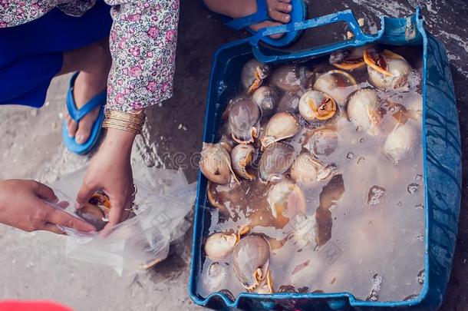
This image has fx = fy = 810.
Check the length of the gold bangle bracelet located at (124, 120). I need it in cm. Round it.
6

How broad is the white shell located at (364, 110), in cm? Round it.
5

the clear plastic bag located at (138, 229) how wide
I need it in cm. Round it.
25

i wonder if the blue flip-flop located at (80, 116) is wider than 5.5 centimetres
yes

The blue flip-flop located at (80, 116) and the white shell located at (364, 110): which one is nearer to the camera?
white shell

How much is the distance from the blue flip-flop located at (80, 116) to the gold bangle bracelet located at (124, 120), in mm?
390

